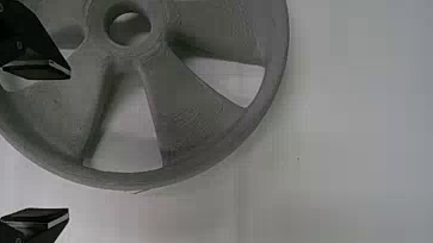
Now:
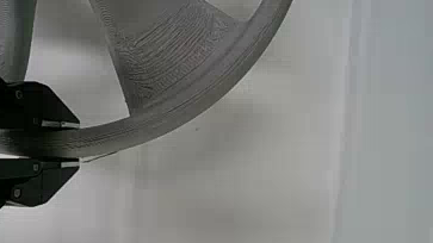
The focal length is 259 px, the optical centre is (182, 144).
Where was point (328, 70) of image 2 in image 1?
out of view
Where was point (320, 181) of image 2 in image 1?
out of view
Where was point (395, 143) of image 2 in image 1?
out of view
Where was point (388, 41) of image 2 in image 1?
out of view
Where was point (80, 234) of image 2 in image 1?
out of view
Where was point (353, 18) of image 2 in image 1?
out of view
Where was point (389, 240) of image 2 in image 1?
out of view
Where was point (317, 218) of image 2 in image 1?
out of view
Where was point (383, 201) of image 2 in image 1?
out of view
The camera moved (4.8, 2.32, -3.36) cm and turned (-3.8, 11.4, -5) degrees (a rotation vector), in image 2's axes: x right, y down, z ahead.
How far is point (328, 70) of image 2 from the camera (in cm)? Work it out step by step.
Same point in image 1: out of view, so can't triangulate
Depth ≈ 36.3 cm
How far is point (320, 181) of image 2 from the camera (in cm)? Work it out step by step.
Same point in image 1: out of view, so can't triangulate
Depth ≈ 35.6 cm
